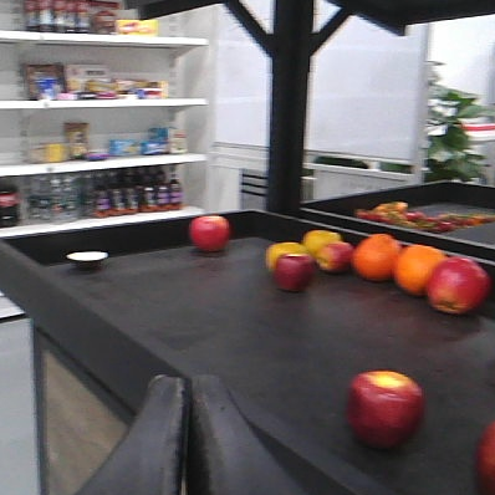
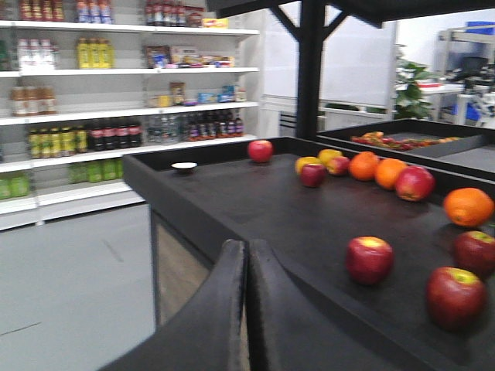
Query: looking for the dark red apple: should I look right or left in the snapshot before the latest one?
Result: right
